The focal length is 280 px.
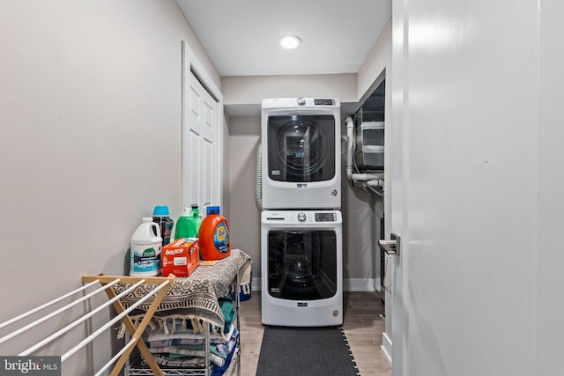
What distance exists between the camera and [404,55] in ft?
2.56

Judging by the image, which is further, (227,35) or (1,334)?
(227,35)

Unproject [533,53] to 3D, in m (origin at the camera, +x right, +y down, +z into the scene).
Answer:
(0.34, -0.18, 0.37)

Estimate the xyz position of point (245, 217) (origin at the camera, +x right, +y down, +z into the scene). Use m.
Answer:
(-0.42, 0.34, 3.16)

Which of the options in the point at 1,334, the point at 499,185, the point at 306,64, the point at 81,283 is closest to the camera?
the point at 499,185

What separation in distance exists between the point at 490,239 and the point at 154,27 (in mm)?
1622

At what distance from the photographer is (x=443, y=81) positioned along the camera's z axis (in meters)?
0.58

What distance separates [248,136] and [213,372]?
2422 mm

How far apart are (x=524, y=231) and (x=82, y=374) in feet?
4.08

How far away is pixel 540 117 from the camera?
1.19 feet

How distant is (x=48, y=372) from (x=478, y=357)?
2.92 ft

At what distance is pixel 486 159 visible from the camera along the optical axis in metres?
0.46

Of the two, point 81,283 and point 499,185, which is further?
point 81,283

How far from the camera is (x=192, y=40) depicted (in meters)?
1.95

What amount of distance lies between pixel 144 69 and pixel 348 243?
103 inches

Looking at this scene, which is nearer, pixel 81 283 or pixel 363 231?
pixel 81 283

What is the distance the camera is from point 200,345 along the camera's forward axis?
1.10 meters

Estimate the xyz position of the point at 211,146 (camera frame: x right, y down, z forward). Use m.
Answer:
(-0.64, -0.37, 2.48)

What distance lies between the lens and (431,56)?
24.8 inches

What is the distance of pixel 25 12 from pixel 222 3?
1.25m

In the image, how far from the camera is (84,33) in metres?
0.90

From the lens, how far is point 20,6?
696 millimetres

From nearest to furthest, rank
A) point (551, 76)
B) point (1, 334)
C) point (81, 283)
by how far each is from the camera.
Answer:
point (551, 76) → point (1, 334) → point (81, 283)
